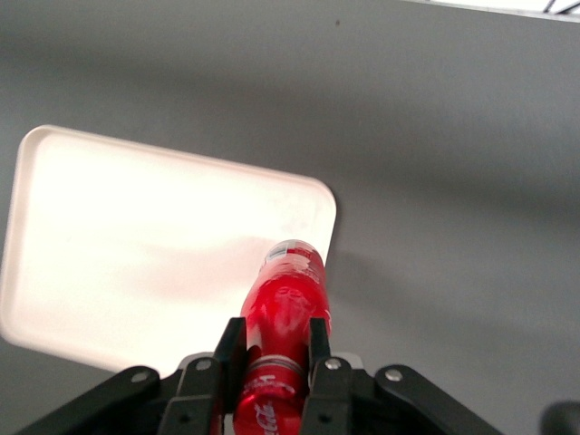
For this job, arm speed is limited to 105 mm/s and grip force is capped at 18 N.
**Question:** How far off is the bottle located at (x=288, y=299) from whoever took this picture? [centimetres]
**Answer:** 16.1cm

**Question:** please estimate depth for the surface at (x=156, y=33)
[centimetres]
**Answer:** 37.6cm

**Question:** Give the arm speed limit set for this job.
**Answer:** The arm speed limit is 105 mm/s.

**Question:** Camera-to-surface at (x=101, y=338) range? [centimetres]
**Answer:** 40.1cm

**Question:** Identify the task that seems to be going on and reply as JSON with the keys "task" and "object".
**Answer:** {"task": "moving a bottle to or from a tray", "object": "red bottle"}

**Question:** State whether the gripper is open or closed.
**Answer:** The gripper appears closed around a red bottle, with a finger on each side of it.

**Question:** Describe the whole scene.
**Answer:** A black two-fingered gripper reaches in from the bottom of the view with a red bottle with white lettering between its fingers. Behind the bottle, a pale, brightly lit tray with rounded corners lies on a plain grey surface. A small bright area with dark lines shows in the top right corner.

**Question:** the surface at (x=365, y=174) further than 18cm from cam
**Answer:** yes

